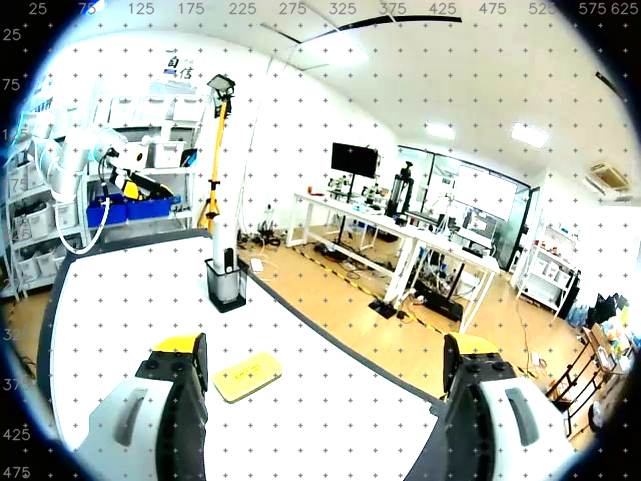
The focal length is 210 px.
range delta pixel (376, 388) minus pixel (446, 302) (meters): -1.73
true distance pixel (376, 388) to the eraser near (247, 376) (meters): 0.21
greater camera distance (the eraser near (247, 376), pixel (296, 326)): pixel (296, 326)
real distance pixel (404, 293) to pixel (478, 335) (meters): 0.98
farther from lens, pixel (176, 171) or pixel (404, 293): pixel (404, 293)
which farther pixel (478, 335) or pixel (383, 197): pixel (383, 197)
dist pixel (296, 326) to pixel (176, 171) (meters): 1.77
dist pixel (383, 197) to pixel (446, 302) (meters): 2.15
